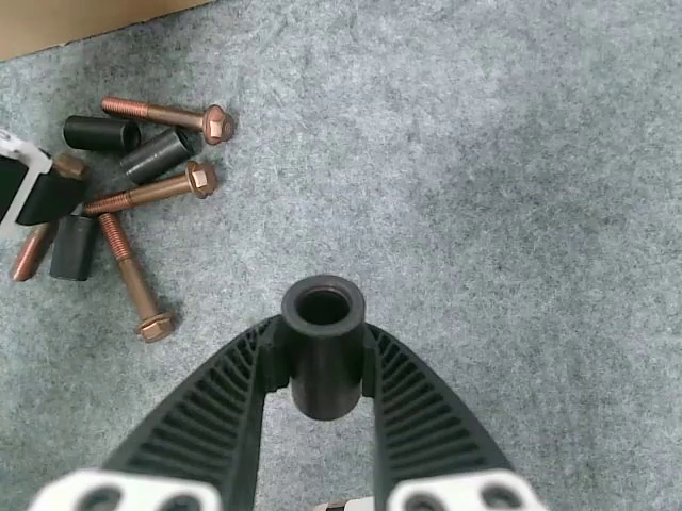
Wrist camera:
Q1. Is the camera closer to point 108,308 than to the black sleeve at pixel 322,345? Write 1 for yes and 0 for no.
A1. 0

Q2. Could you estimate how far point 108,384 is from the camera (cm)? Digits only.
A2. 26.1

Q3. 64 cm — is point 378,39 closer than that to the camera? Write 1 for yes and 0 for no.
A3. 1

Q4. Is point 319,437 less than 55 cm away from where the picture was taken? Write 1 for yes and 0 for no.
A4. 1

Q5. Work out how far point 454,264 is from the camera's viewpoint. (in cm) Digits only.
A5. 24.8

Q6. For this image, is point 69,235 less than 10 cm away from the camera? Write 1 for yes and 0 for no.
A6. 0

